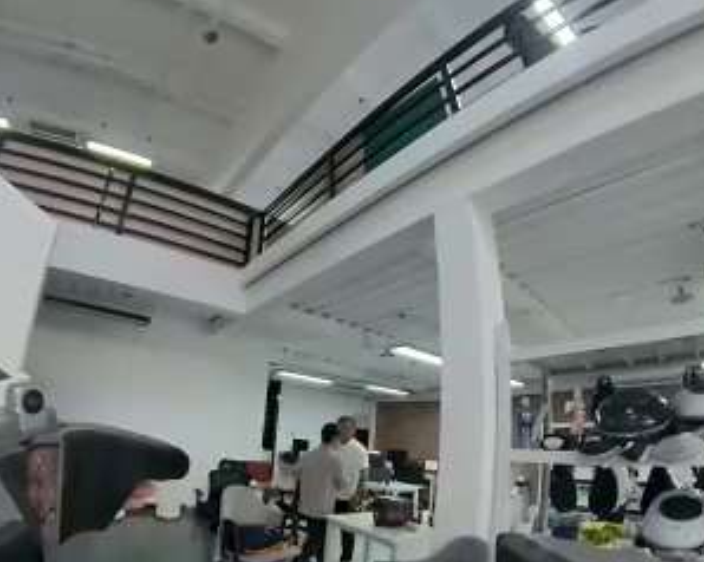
the spot at pixel 43,343 depth from viewpoint - 9.4 ft
camera depth of the spot at pixel 237,504 - 6.1 ft
straight-line distance the spot at pixel 43,343 to the spot at pixel 355,237 - 11.0 ft
the spot at pixel 275,38 range from camera - 14.0 ft
the spot at pixel 355,237 distance from viewpoint - 8.1 ft
viewer distance to the spot at pixel 22,263 - 3.9 ft
depth reading for the spot at pixel 551,173 - 5.5 ft
